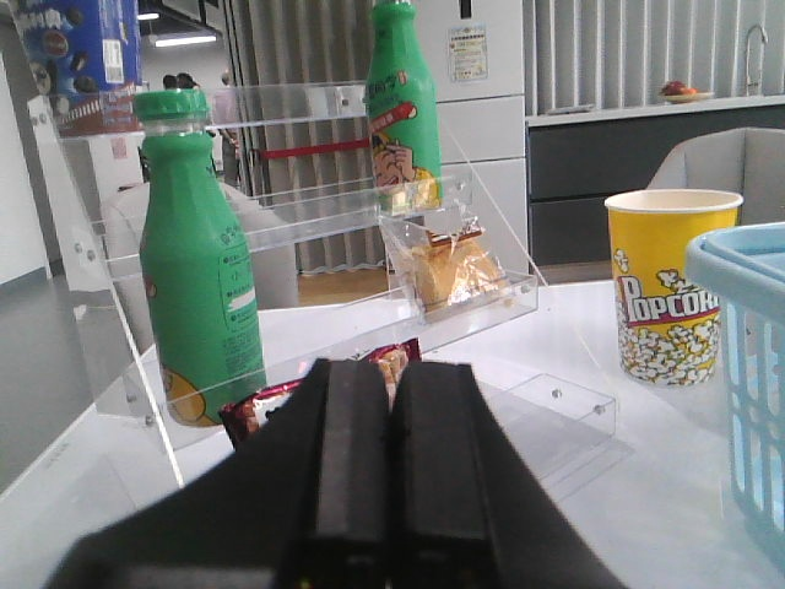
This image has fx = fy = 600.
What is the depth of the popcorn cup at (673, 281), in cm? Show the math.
Real size ≈ 20.3 cm
Endpoints: (673, 189), (673, 387)
Apparent size = 387 - 189 = 198 px
Distance from the camera = focal length × real size / apparent size = 600 × 20.3 / 198 = 61.5 cm
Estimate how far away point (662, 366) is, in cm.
58.6
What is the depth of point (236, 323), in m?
0.379
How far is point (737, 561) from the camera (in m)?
0.369
